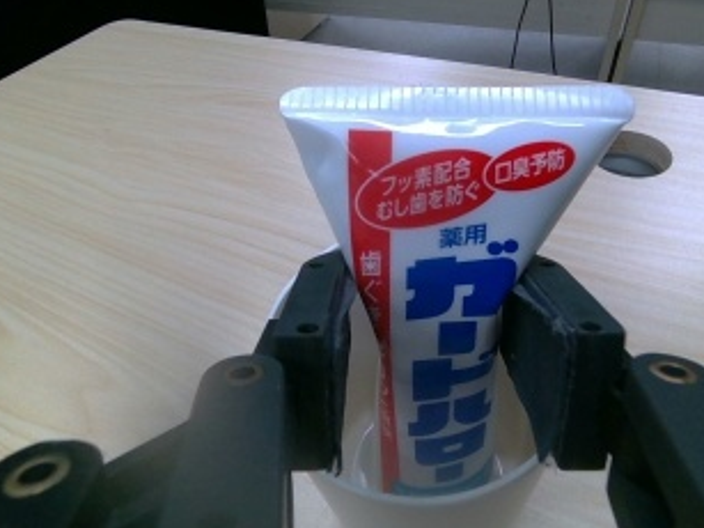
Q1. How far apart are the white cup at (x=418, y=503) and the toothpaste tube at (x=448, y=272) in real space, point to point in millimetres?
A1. 40 millimetres.

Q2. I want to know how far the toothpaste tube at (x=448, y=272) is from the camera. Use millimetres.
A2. 86 millimetres.

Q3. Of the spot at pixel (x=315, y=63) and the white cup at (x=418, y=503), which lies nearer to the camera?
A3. The white cup at (x=418, y=503).

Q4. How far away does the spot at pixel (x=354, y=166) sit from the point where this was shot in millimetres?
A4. 80 millimetres.

